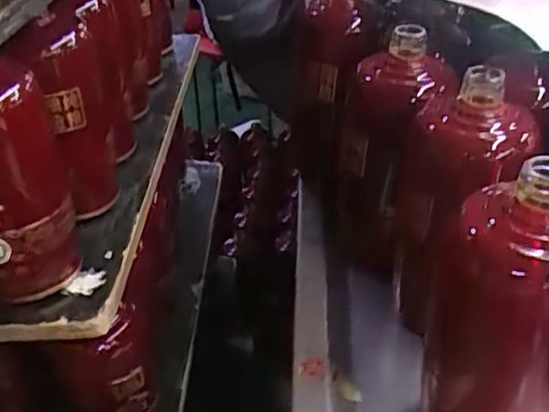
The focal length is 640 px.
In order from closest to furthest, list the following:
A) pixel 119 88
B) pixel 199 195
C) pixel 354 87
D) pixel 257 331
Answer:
pixel 354 87
pixel 119 88
pixel 199 195
pixel 257 331

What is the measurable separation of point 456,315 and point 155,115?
1.444 feet

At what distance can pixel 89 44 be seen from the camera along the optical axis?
505mm

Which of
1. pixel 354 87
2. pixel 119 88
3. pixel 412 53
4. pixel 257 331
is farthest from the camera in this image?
pixel 257 331

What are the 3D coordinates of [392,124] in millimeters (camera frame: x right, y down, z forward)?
(91, -63, 491)

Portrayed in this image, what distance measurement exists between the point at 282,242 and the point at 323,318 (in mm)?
670

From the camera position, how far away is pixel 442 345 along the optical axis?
38.3 centimetres

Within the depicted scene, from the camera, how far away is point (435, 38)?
0.570 meters

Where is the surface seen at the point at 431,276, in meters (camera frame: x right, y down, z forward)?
(0.094, 0.042, 0.384)

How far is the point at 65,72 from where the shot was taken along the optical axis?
49.2 centimetres

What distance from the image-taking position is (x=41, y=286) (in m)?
0.466

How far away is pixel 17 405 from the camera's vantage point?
57.9cm

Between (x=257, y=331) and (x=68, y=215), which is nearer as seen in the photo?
(x=68, y=215)

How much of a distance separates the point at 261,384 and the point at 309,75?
846 mm

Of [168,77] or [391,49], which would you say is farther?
[168,77]

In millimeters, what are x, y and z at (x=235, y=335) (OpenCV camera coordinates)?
(-84, 276, 1367)

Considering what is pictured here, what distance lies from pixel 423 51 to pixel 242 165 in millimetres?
1069

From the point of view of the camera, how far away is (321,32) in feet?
2.043

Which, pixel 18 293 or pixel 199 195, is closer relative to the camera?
pixel 18 293

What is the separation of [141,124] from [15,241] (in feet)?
0.931

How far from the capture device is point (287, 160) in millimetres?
1460

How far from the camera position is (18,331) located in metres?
0.457

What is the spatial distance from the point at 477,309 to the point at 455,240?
1.46 inches
